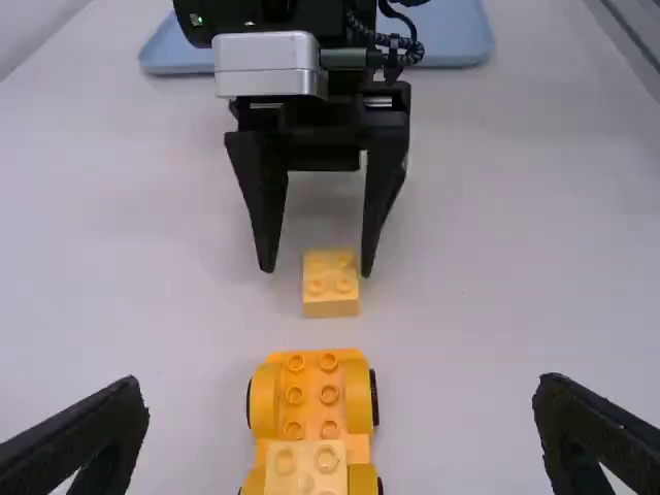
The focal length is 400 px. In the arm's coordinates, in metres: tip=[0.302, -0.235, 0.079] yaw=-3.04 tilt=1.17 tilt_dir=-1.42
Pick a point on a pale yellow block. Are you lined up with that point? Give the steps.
Pale yellow block: at (305, 469)
Where the gripper would land if it went straight down: (367, 474)
Offset right in the image ≈ -0.024 m
Offset up in the image ≈ 0.001 m
Image right, in the arm's axes = (cos(yaw), sin(yaw)) = (cos(-3.04), sin(-3.04)) = (-0.995, -0.101)
Image up, in the arm's axes = (-sin(yaw), cos(yaw)) = (0.101, -0.995)
Move = offset right × image right + offset up × image up = -0.024 × (-0.995, -0.101) + 0.001 × (0.101, -0.995) = (0.024, 0.001) m
Goal = tip + move = (0.302, -0.235) + (0.024, 0.001) = (0.326, -0.234) m
Distance to move = √(0.024² + 0.001²) = 0.024 m
Lined up (within 0.02 m)? 0.024 ≥ 0.02, so no
